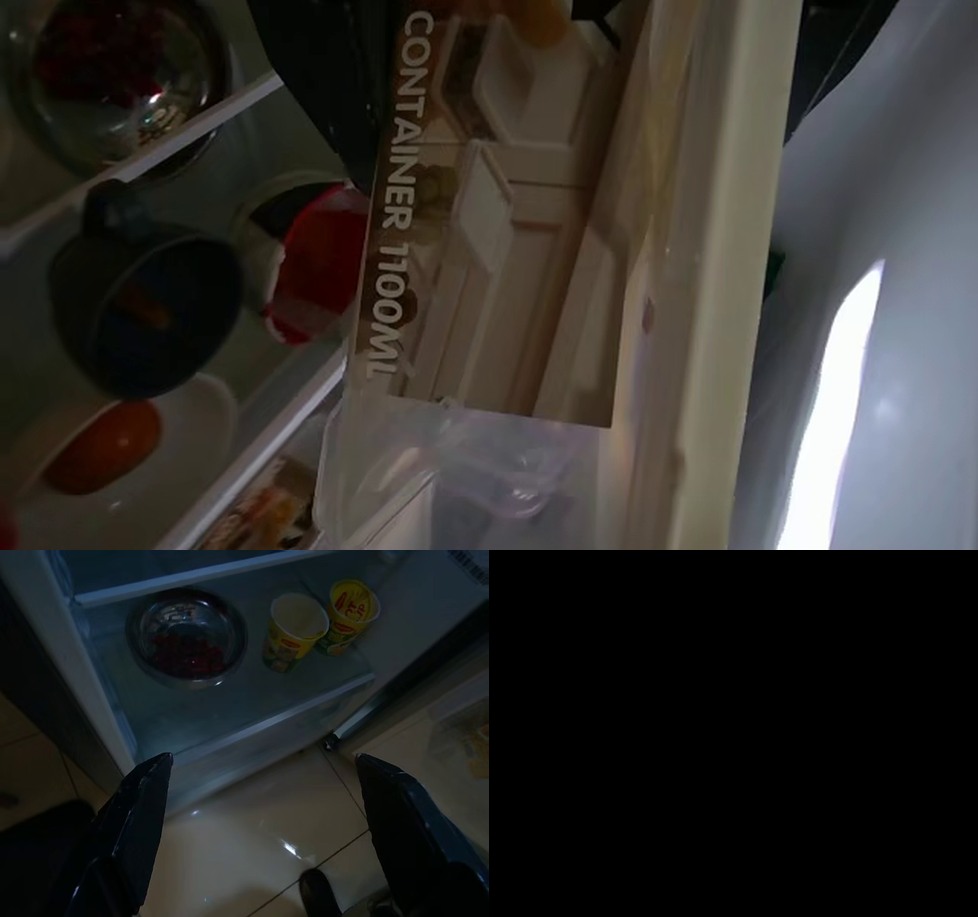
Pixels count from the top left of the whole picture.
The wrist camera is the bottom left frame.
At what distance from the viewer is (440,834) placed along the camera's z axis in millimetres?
67

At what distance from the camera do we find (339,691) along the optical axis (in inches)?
21.21

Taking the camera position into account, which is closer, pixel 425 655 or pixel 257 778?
pixel 425 655

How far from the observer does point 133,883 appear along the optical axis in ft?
0.232

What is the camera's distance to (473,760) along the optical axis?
46.9 cm

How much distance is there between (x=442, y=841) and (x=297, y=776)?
0.747 meters

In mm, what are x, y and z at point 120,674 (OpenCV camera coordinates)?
(-191, -83, 466)

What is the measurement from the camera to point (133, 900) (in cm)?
7.2

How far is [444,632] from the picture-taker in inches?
17.41

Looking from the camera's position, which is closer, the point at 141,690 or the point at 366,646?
the point at 141,690

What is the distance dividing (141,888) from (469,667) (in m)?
0.512

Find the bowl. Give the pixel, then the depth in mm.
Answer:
[187, 637], 468 mm

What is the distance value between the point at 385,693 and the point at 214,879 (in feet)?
1.734

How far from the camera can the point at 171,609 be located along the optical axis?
453 millimetres

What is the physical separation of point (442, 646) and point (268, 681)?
27.0 cm

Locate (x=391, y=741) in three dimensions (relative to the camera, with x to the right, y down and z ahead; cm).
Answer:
(30.1, 2.7, 62.8)

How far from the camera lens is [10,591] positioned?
9.9cm

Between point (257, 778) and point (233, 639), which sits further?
point (257, 778)
